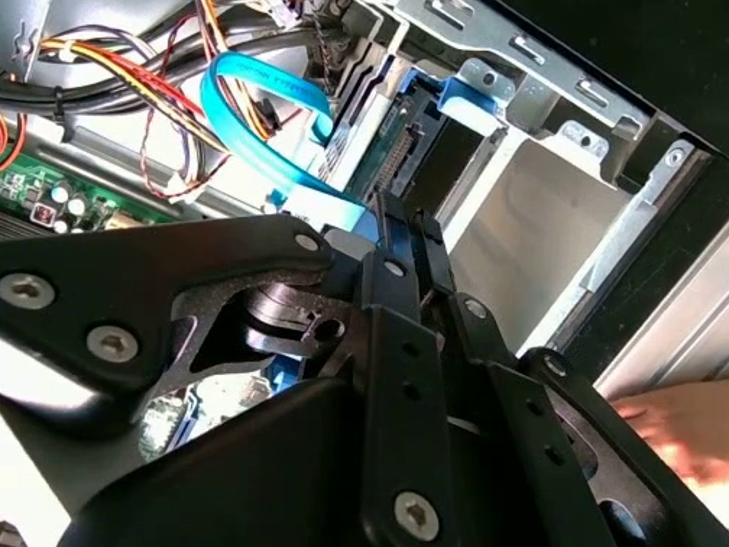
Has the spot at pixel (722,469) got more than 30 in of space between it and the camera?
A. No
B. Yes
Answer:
A
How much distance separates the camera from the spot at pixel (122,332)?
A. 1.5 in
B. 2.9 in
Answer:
B
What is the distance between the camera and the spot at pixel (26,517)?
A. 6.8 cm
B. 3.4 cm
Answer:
A
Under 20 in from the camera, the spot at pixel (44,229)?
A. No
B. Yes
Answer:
B
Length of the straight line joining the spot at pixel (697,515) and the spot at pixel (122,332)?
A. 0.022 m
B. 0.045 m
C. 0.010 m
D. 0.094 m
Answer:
D
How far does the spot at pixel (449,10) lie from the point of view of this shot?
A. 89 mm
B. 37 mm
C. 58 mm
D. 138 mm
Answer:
D
